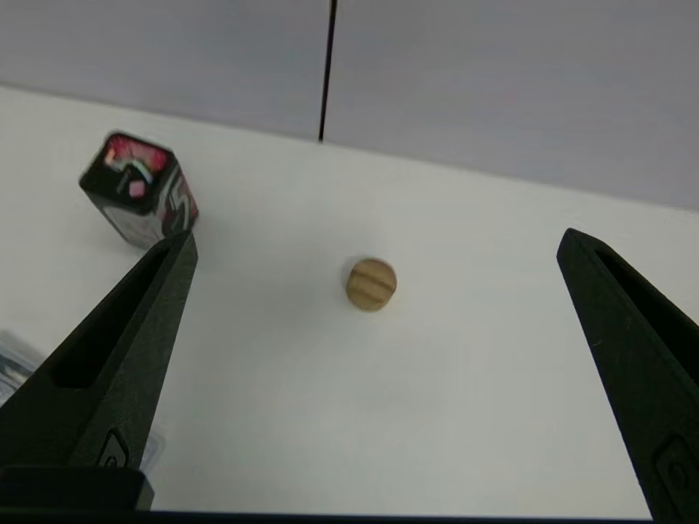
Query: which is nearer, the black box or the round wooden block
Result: the black box
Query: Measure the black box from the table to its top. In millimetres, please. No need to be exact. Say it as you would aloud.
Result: eighty-one millimetres
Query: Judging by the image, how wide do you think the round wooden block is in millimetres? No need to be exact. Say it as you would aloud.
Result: thirty-one millimetres
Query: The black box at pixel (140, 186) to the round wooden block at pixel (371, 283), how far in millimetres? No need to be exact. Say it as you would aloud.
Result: one hundred fifty-three millimetres
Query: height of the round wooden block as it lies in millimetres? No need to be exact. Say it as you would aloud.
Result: twenty-three millimetres
